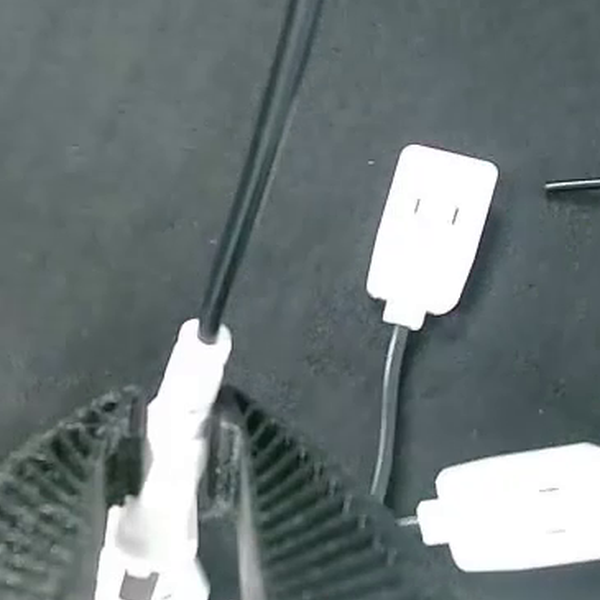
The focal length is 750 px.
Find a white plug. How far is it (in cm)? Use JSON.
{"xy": [441, 194], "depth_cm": 22.5}
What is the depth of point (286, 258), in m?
0.251
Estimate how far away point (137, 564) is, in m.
0.134
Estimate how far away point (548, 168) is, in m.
0.238
